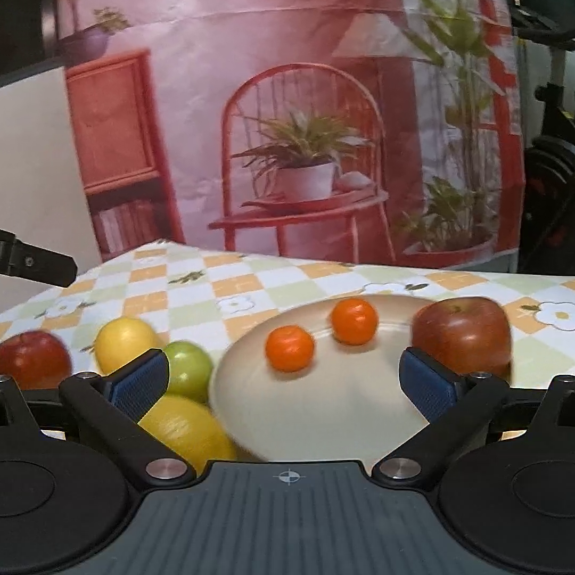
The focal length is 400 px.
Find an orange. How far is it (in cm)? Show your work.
Location: (289, 348)
Edge pixels: (264, 349), (314, 349)
Apparent span = 314 - 264 = 50 px
Actual span ~ 3.6 cm
Distance from the camera = focal length * actual span / apparent span = 400 * 3.6 / 50 = 28.8 cm
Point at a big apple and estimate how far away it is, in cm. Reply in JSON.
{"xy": [462, 335], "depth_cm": 20.5}
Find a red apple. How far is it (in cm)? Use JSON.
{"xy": [31, 359], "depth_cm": 25.1}
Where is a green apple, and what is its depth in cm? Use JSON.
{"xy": [188, 369], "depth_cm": 24.9}
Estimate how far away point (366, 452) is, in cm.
20.1
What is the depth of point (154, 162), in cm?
85.0
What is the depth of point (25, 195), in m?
1.067
